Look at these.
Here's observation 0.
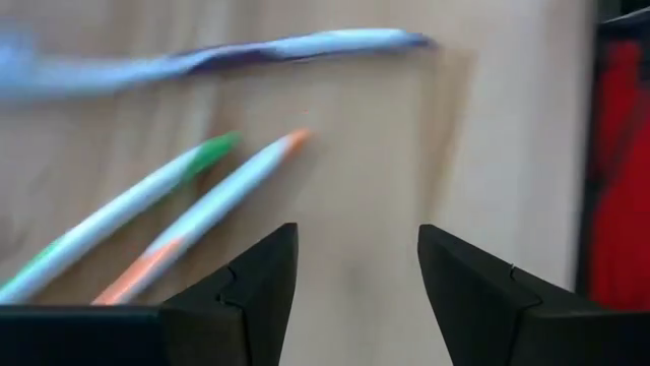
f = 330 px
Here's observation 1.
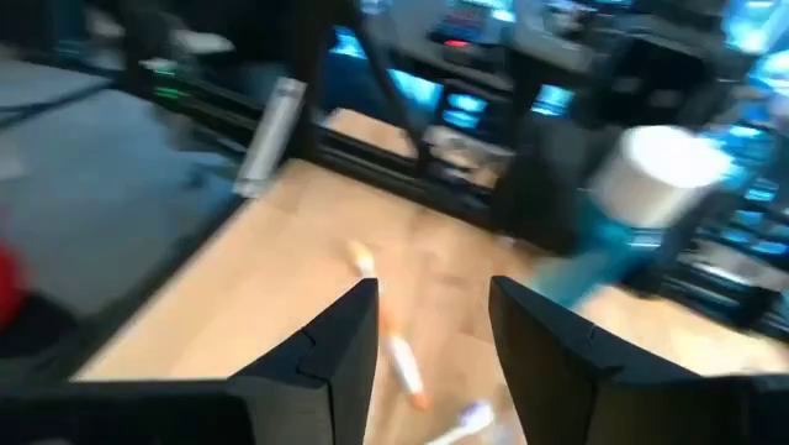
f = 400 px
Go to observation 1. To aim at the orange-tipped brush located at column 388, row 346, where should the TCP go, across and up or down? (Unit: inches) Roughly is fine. Left 1 inch; down 7 inches
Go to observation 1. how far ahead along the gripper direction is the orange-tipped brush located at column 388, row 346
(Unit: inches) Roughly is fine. Approximately 8 inches
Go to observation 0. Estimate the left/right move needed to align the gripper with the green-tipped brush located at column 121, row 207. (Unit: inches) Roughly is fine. Left 3 inches
